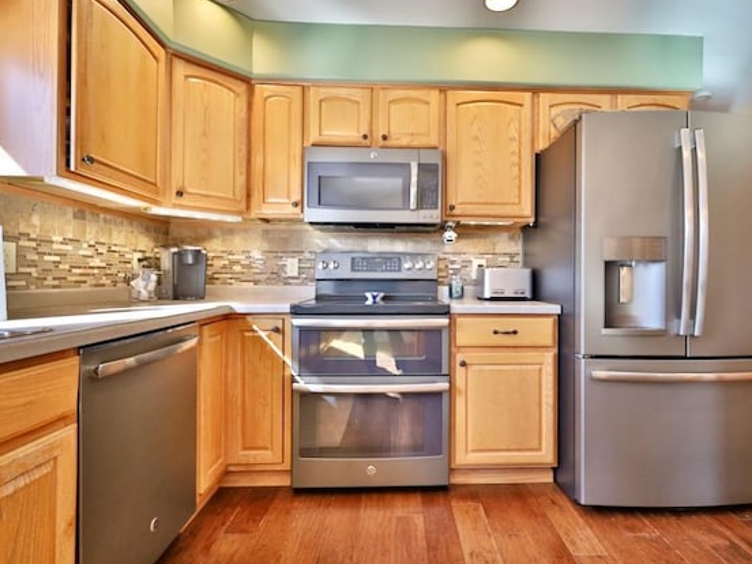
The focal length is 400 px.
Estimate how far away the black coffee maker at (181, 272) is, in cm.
209.8
